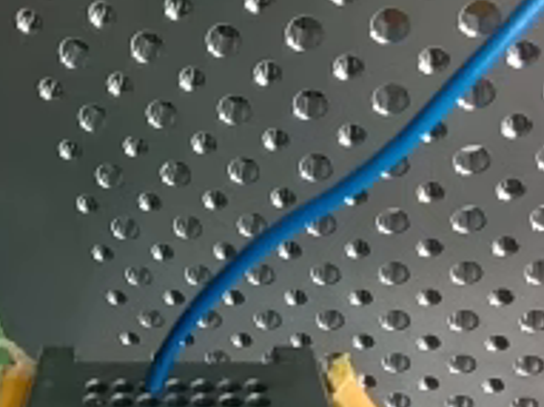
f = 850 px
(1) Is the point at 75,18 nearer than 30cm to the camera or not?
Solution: yes
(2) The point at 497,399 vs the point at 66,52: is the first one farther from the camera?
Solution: yes
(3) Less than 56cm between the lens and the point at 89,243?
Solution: yes
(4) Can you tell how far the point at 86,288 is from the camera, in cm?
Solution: ~28.4cm
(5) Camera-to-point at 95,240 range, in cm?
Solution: ~27.0cm
